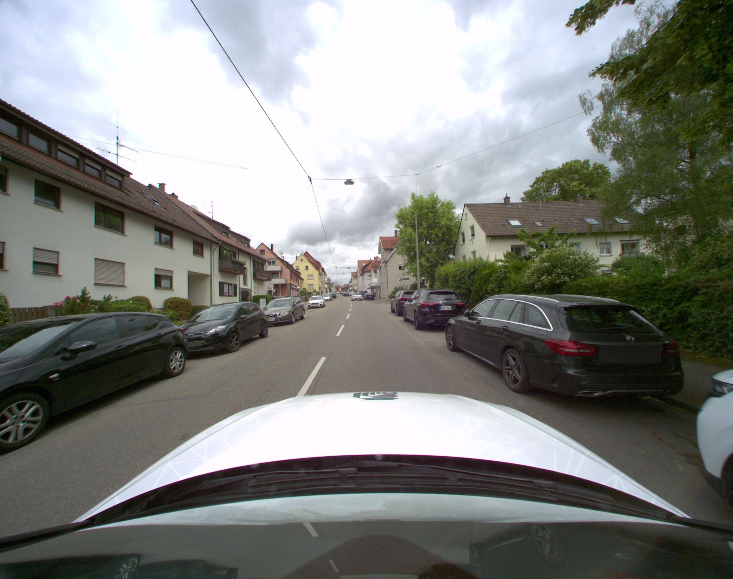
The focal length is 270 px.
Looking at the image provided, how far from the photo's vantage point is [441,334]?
946cm

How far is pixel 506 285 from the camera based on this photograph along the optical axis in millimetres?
12199

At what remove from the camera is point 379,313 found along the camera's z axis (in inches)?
725

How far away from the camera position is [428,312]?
10.1 m

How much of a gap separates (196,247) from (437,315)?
21165 mm

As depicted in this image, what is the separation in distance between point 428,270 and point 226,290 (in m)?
22.1

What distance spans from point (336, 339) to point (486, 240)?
23010 millimetres

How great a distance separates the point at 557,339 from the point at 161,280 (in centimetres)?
2124

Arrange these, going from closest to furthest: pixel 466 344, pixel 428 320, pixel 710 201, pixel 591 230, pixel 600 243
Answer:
pixel 466 344 → pixel 428 320 → pixel 710 201 → pixel 591 230 → pixel 600 243

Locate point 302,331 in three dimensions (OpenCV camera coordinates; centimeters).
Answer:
(-276, 171, 1094)

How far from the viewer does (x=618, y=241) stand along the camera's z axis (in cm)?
2735

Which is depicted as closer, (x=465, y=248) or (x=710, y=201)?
(x=710, y=201)

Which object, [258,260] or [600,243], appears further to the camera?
[258,260]

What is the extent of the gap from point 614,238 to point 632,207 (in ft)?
30.5

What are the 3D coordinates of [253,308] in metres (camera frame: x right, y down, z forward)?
(-4.18, 0.74, 9.73)

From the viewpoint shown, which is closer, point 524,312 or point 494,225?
point 524,312

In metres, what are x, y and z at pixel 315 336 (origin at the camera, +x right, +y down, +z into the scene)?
(-1.90, 1.62, 9.23)

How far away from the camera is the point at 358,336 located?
8.86m

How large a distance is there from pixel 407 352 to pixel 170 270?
18.6m

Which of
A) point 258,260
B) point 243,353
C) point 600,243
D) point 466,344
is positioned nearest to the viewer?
point 466,344

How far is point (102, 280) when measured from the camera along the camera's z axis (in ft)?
44.1

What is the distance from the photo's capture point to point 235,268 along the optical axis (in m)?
25.7

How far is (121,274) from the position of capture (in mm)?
14559
